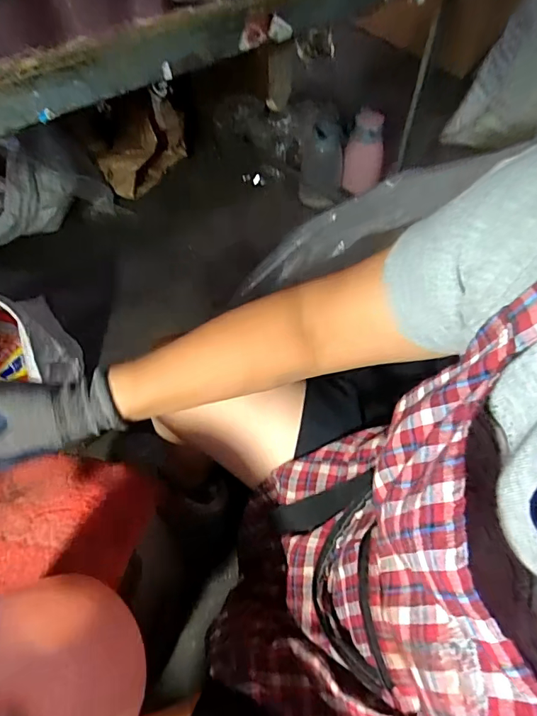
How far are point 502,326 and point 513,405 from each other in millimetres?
42

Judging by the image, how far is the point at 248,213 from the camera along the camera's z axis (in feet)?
5.259

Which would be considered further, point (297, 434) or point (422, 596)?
point (297, 434)

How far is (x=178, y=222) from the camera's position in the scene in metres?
1.569

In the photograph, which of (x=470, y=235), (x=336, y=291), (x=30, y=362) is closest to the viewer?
(x=470, y=235)

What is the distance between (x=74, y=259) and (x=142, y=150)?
41.3 centimetres

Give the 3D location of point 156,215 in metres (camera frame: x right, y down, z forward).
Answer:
(-0.385, -0.486, 1.542)

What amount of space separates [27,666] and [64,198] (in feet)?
4.432

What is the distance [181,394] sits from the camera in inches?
15.68

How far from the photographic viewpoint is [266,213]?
1594mm

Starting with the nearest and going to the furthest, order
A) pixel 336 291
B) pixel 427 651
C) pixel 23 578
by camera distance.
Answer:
pixel 427 651
pixel 336 291
pixel 23 578

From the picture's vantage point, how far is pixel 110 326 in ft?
4.189

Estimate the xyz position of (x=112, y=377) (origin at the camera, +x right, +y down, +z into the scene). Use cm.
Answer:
(-13.3, 1.7, 38.4)

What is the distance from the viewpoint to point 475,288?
0.260 metres

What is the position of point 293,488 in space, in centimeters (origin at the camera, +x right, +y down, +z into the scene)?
(2.6, 13.7, 47.3)

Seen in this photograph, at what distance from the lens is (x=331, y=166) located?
1.400 m

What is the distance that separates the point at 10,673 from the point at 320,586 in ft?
0.838

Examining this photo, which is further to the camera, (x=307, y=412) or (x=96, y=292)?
(x=96, y=292)

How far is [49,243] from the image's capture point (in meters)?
1.409

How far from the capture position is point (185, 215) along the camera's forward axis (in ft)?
5.116

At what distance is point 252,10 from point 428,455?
0.640 m

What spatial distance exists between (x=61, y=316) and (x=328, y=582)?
3.461 feet

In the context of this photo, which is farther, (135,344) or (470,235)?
(135,344)
